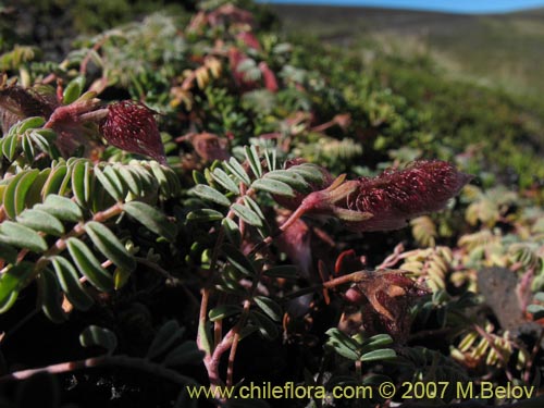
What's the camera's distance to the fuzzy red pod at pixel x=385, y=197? around 4.5 inches
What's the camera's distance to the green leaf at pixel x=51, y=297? around 3.9 inches
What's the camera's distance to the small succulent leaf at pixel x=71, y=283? around 3.9 inches
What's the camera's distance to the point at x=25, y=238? around 3.8 inches
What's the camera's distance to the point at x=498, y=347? around 5.6 inches
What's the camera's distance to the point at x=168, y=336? around 4.1 inches
